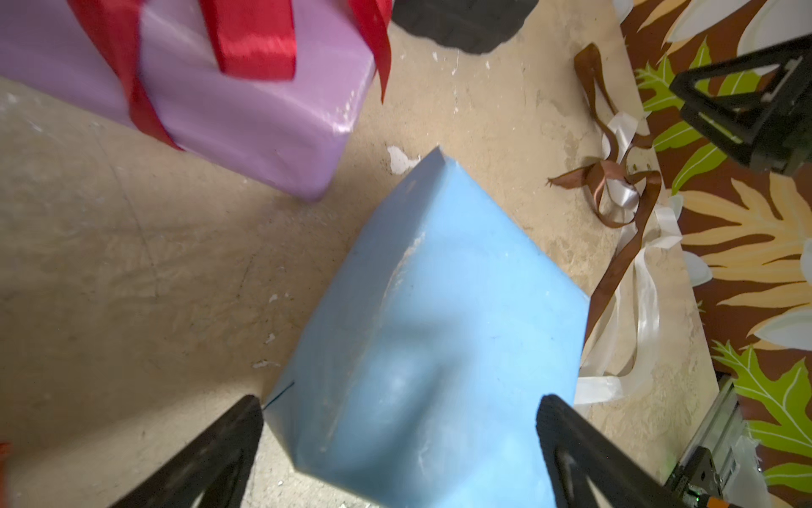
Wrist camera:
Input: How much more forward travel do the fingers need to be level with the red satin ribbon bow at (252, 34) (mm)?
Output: About 34mm.
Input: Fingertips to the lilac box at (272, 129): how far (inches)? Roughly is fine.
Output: It's 4in.
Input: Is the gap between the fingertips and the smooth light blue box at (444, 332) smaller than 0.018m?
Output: no
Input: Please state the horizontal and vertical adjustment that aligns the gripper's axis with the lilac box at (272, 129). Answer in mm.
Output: Move 53mm to the left and 77mm up.
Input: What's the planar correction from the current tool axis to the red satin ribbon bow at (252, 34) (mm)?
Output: Shift 42mm to the left and 103mm up.
